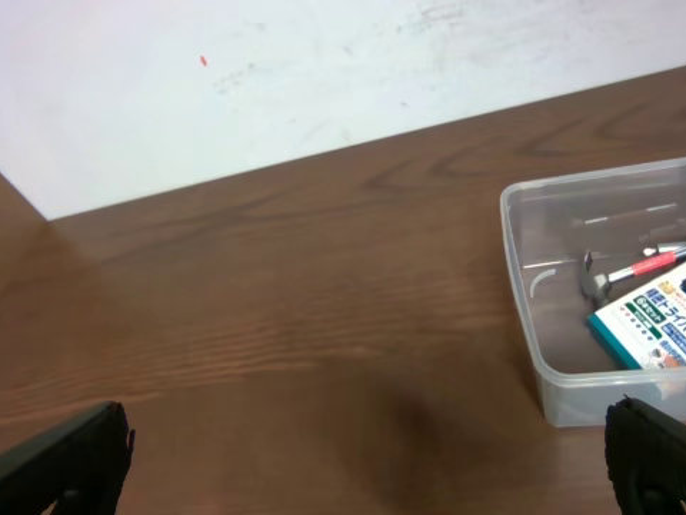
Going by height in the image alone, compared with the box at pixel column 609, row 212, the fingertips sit lower.
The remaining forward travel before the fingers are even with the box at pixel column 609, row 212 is 31.0 centimetres.
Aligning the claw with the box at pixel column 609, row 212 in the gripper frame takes 20.1 centimetres to the right and 7.0 centimetres down.
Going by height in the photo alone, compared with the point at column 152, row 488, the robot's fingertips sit higher.
